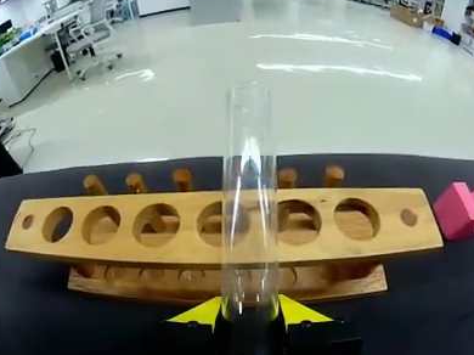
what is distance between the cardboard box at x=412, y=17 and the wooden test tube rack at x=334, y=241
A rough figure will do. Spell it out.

Two hundred forty-five inches.

